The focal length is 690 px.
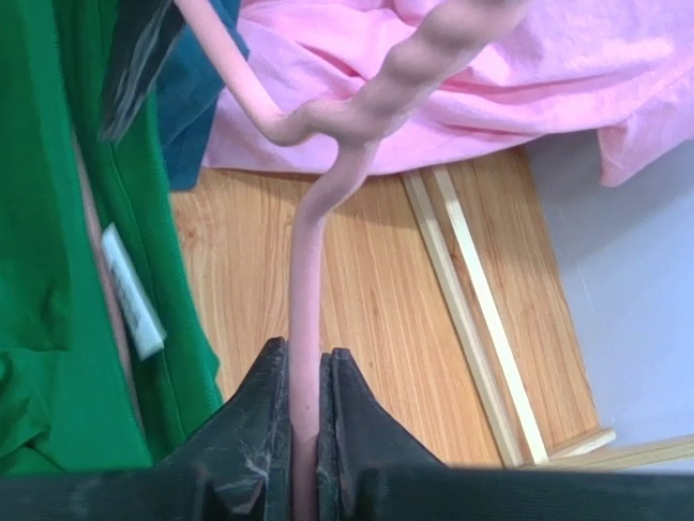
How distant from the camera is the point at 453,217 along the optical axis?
2.128ft

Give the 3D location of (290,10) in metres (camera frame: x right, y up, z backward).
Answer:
(-0.044, 0.192, -0.536)

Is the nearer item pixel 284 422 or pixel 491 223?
pixel 284 422

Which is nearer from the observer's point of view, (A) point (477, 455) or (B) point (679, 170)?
(A) point (477, 455)

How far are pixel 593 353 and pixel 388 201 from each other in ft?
0.901

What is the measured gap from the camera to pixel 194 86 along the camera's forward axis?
44.8cm

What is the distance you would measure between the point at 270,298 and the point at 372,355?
0.102 m

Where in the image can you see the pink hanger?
(307, 249)

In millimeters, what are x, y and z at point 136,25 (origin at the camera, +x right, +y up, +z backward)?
(-43, 48, -140)

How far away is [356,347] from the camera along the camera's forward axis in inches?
22.70

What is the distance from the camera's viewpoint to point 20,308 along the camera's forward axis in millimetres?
388

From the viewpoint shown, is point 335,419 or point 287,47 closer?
point 335,419

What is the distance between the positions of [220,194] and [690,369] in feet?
1.489

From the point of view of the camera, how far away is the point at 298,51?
52.7cm

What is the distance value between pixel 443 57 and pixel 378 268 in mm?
520

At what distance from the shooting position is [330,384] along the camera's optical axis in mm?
119

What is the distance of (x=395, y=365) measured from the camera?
1.948 ft

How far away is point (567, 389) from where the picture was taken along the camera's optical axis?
703mm
